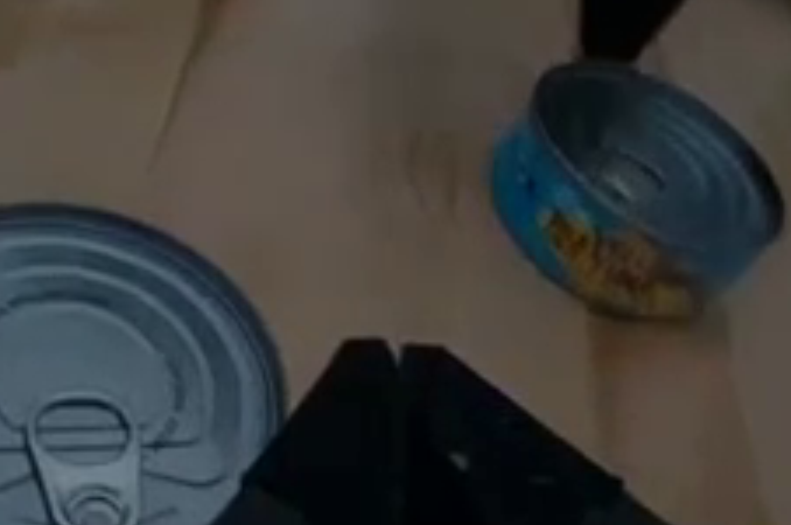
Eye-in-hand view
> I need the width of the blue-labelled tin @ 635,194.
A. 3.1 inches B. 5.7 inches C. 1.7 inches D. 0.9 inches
A
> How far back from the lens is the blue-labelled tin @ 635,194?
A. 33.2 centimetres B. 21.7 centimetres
A
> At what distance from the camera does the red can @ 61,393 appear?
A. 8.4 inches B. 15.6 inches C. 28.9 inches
A
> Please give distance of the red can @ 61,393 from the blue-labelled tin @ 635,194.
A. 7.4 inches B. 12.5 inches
A
